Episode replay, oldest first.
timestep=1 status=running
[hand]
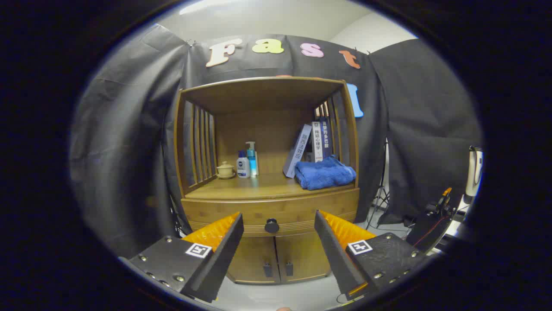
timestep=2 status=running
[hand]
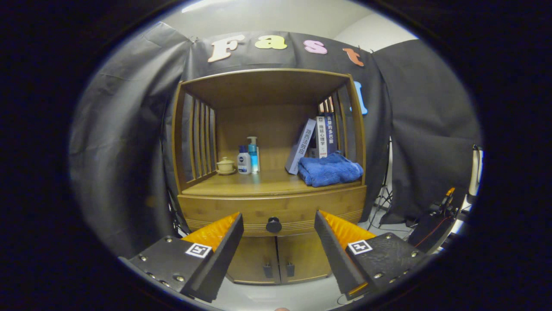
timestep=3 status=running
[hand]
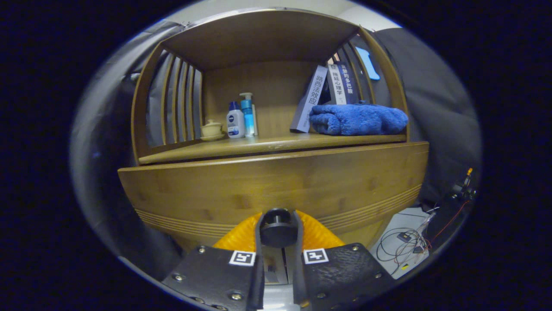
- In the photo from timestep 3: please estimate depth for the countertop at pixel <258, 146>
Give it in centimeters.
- ~17.6 cm.
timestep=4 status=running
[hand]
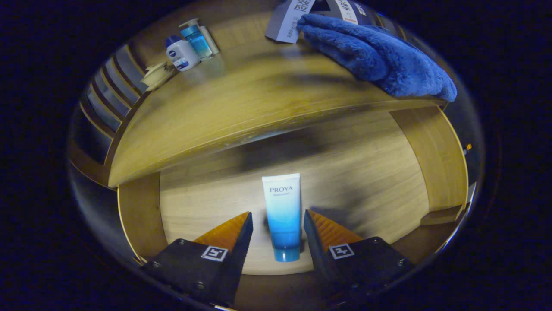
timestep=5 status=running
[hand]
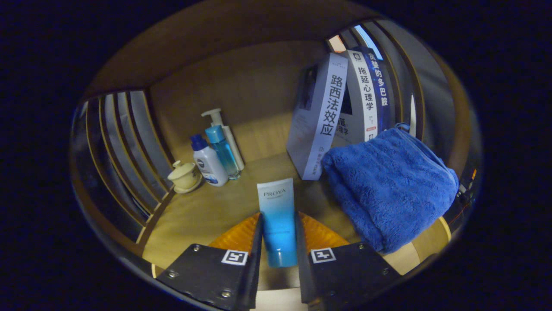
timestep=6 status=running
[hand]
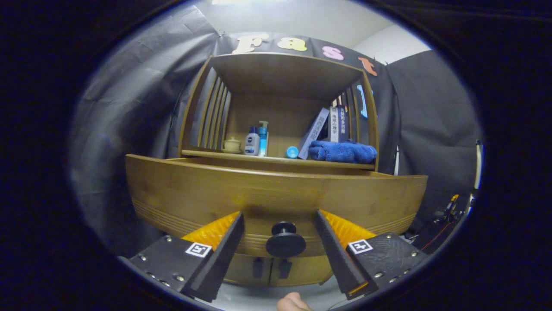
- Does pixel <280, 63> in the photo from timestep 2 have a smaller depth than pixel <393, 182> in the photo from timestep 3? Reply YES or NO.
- NO.
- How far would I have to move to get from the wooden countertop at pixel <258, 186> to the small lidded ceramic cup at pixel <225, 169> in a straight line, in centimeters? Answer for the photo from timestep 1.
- ~22.2 cm.
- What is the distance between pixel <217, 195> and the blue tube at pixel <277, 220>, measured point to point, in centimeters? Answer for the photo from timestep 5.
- ~18.6 cm.
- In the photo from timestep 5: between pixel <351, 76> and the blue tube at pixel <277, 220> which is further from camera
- Pixel <351, 76>.
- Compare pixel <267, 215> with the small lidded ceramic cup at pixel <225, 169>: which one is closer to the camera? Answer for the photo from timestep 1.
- Pixel <267, 215>.
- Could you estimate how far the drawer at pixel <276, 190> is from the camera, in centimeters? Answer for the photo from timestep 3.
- ~15.7 cm.
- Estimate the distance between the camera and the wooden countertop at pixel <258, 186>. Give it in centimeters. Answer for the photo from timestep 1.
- ~46.6 cm.
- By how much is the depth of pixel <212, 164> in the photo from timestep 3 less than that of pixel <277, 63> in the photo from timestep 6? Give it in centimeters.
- 23.4 cm.
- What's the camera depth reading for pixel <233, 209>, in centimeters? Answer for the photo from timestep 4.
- ~18.0 cm.
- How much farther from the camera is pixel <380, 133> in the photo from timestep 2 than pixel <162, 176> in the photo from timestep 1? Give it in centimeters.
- 27.8 cm.
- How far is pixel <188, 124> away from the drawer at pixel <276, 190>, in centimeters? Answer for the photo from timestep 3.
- ~40.9 cm.
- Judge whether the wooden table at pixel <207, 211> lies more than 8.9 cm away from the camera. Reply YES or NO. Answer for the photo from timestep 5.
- YES.
